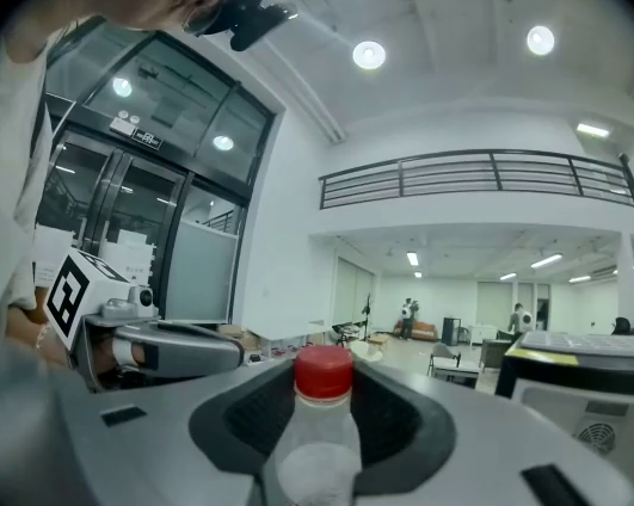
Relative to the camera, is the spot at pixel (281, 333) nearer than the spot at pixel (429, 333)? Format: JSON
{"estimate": true}
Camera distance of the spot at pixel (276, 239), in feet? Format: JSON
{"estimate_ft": 9}
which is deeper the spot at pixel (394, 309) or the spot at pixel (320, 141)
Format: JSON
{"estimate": "spot at pixel (394, 309)"}
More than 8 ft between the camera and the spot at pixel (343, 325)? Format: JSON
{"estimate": true}
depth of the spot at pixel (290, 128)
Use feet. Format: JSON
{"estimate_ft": 10}
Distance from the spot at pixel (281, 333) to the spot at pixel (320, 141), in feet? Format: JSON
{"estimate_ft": 13}
